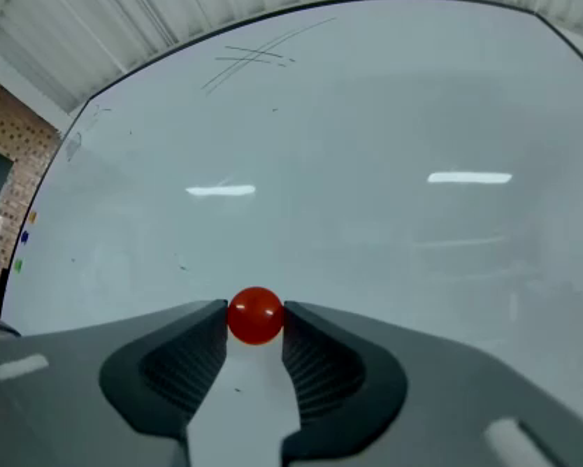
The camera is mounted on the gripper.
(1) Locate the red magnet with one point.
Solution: (256, 315)
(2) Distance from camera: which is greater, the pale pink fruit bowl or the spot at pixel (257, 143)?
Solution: I can't find the pale pink fruit bowl in this picture.
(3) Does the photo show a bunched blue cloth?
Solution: No.
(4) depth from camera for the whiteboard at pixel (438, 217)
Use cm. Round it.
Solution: Around 13 centimetres.
